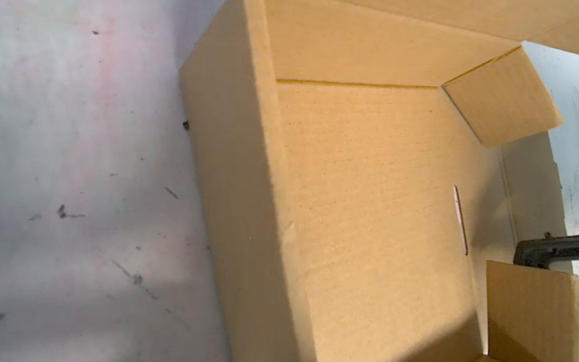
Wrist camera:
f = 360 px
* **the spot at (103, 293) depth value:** 10.5 cm.
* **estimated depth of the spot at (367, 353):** 14.8 cm.
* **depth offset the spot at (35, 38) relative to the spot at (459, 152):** -10.0 cm.
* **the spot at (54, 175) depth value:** 10.2 cm.
